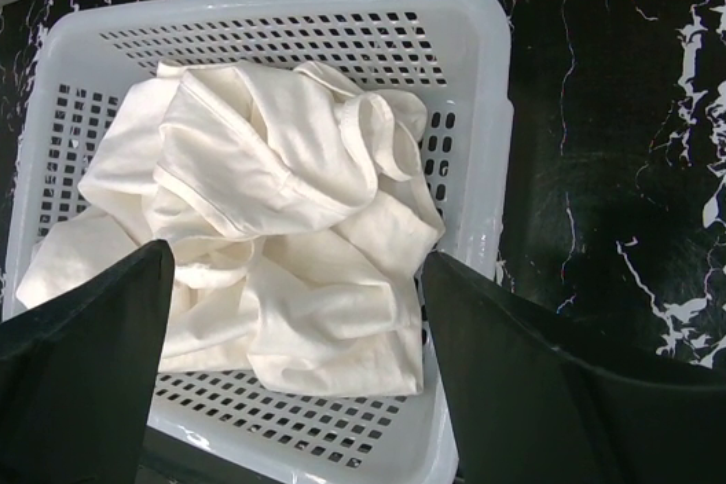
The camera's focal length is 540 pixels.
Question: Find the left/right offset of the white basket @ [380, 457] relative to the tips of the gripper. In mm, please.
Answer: Approximately 44 millimetres right.

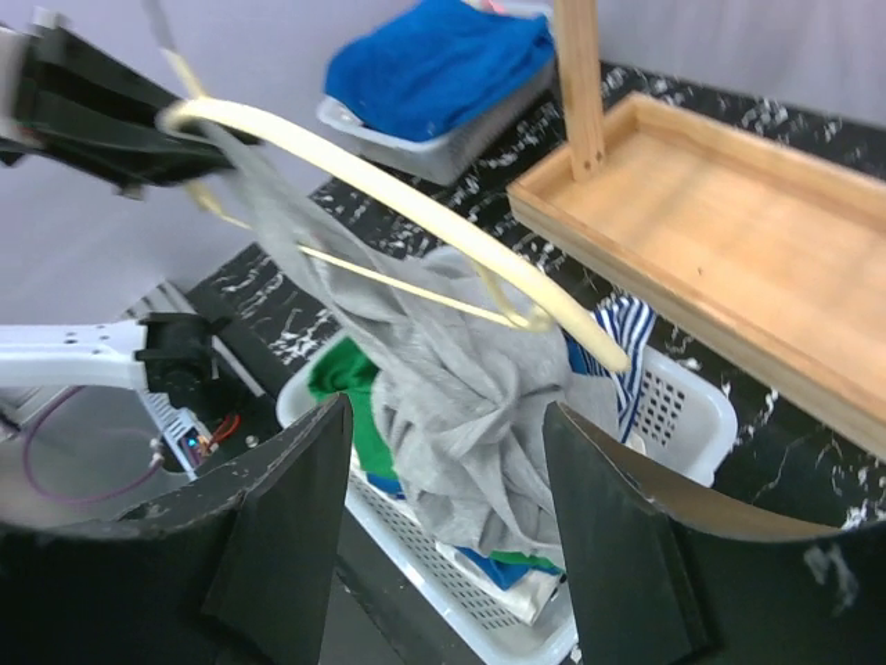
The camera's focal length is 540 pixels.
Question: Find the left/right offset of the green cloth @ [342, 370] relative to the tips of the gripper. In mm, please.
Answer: Approximately 95 millimetres left.

